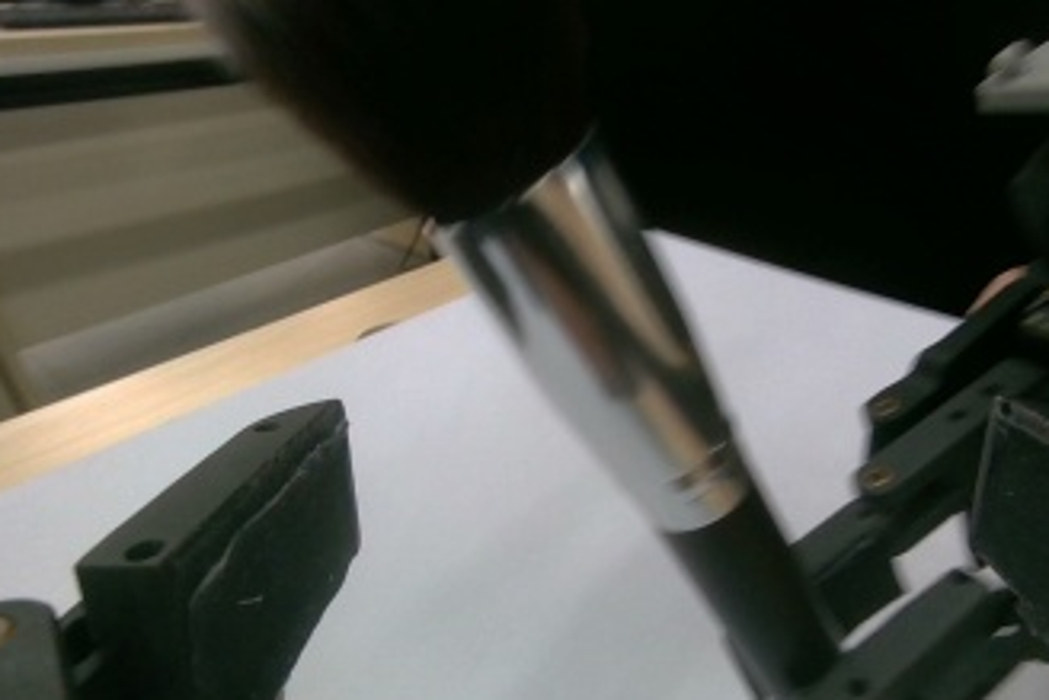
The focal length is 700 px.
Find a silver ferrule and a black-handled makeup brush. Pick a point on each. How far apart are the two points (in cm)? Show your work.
Silver ferrule: at (551, 254), depth ≈ 5.8 cm
Black-handled makeup brush: at (401, 100), depth ≈ 4.7 cm
Gap in the image plane ≈ 1.3 cm
Depth gap = 5.8 - 4.7 = 1.1 cm
Distance = √(gap in the image plane² + depth gap²) = √(1.3² + 1.1²) = 1.7 cm
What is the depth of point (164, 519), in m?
0.074
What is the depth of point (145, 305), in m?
1.373
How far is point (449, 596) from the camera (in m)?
0.269
